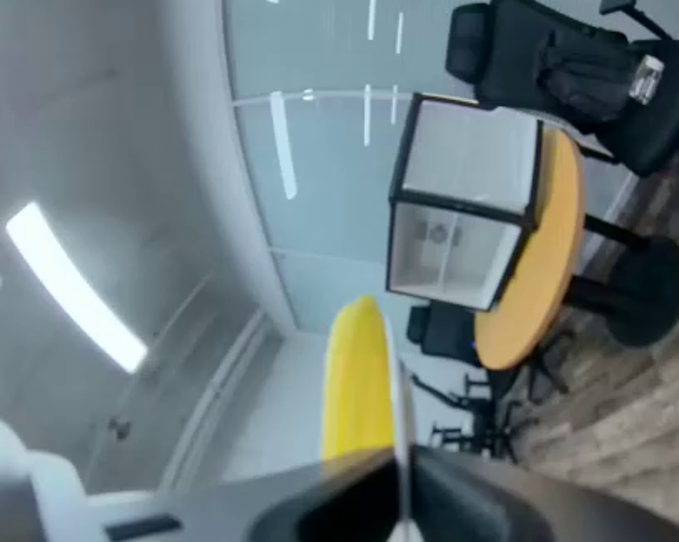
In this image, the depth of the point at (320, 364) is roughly 2.49 m.
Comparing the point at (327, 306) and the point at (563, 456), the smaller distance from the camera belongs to the point at (563, 456).
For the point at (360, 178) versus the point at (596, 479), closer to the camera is the point at (596, 479).
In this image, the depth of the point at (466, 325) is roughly 1.57 m.
